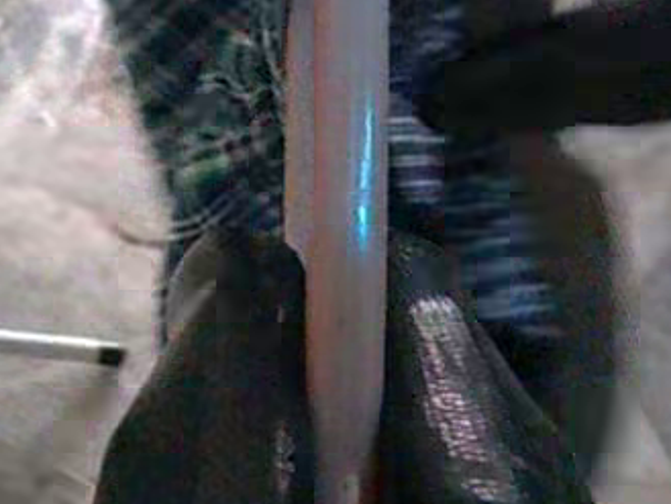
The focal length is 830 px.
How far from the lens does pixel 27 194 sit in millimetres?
1025

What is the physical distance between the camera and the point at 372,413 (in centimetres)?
6.5

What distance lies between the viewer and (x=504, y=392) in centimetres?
6.5

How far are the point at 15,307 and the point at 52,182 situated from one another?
197mm

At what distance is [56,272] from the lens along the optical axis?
0.95 meters

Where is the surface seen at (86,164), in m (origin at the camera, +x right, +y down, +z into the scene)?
(-0.328, -0.116, 1.063)

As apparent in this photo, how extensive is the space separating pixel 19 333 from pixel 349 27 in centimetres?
82.0

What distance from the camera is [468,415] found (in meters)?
0.06

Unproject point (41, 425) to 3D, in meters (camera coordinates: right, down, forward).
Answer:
(-0.303, 0.179, 0.834)

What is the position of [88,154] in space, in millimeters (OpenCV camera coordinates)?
(-330, -132, 1077)

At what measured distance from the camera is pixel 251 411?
6.1 centimetres

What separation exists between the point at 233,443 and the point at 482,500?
0.057ft

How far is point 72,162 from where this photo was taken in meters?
1.06

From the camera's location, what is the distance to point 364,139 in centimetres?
6.8

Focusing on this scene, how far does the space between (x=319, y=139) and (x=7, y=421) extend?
85.9cm

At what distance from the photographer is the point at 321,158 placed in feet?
0.22
